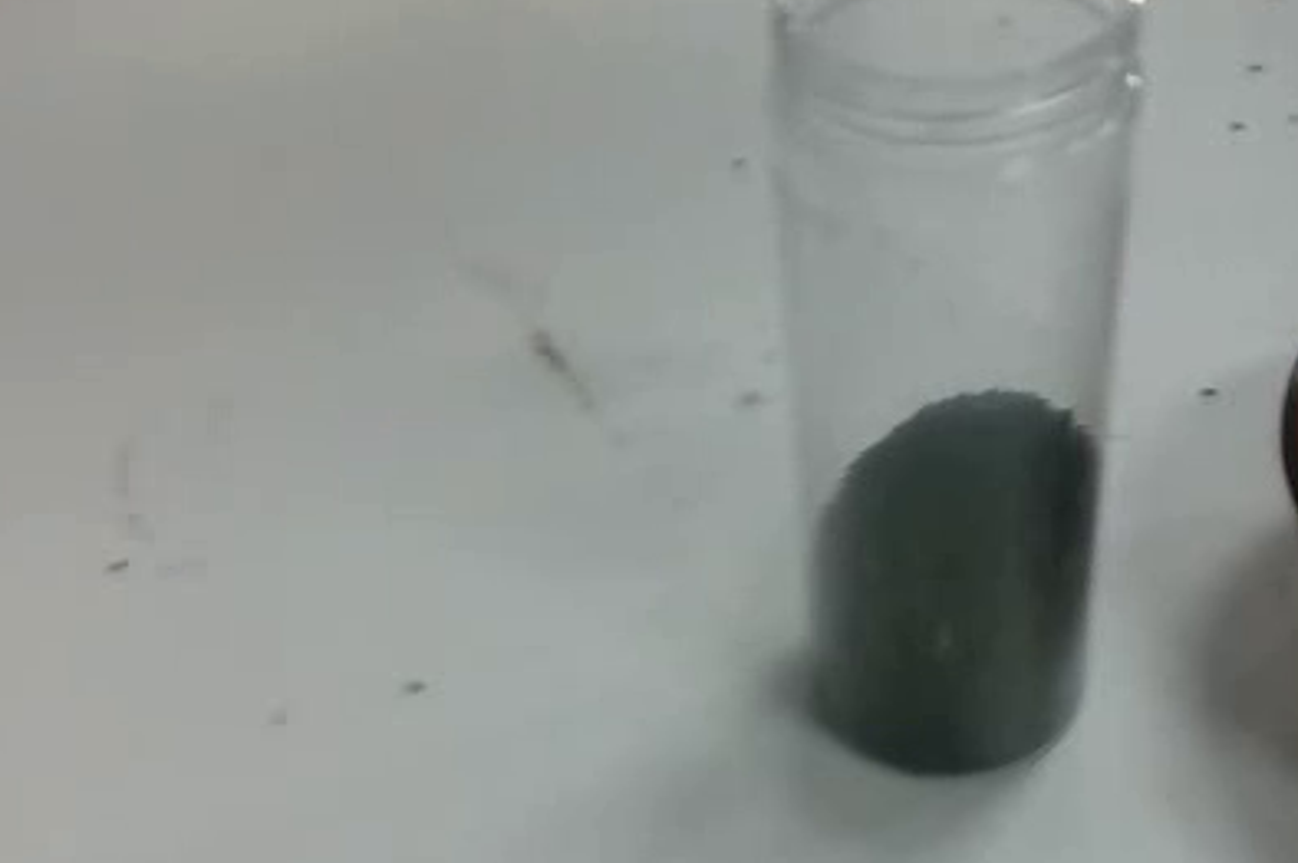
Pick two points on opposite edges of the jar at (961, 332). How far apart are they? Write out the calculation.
Physical span ≈ 6.0 cm
Endpoints: (785, 332), (1115, 332)
Apparent span = 1115 - 785 = 330 px
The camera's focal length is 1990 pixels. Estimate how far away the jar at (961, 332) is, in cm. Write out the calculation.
Distance = focal length × physical span / apparent span = 1990 × 6.0 / 330 = 36.2 cm
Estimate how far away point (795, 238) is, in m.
0.35
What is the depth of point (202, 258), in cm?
58.4
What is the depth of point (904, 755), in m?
0.43
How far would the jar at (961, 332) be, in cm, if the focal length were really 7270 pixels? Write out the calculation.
Distance = focal length × physical span / apparent span = 7270 × 6.0 / 330 = 132.2 cm
